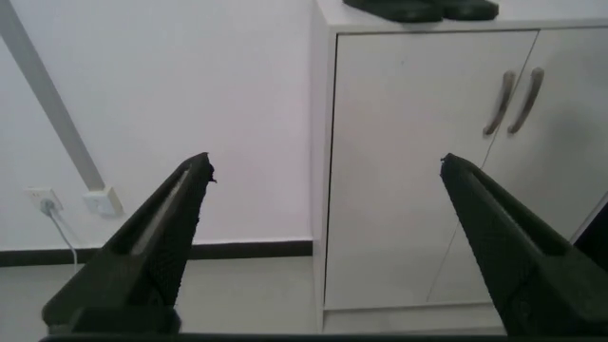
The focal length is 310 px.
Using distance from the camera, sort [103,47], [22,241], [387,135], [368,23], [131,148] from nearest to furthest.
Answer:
[368,23] → [387,135] → [103,47] → [131,148] → [22,241]

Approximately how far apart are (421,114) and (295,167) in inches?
16.61

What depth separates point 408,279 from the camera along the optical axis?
68.9cm

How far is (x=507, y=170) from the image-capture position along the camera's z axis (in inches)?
19.98

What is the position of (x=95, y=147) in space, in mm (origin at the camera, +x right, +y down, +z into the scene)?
(-499, -64, 746)

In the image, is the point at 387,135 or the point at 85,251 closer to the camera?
the point at 387,135

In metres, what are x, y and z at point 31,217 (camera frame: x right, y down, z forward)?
(-0.754, 0.121, 0.861)

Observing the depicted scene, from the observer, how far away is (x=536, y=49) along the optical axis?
0.393 m

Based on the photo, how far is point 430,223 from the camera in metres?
0.574

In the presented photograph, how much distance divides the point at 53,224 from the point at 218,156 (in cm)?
55.1

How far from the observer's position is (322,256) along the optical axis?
2.002 ft

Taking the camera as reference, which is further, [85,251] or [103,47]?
[85,251]

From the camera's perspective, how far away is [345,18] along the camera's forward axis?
0.373 meters

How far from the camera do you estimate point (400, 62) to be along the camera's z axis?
1.266 feet

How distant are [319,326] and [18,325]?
82.1cm

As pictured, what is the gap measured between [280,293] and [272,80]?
23.80 inches

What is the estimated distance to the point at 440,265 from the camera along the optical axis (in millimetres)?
662

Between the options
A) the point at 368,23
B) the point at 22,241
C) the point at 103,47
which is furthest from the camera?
the point at 22,241

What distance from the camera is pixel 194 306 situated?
883mm

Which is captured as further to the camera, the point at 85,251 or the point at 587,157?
the point at 85,251

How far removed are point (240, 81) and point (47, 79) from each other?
1.324 ft

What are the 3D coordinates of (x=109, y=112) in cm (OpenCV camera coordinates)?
(-43.4, -13.9, 69.8)

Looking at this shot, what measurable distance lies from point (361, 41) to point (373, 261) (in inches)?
17.32
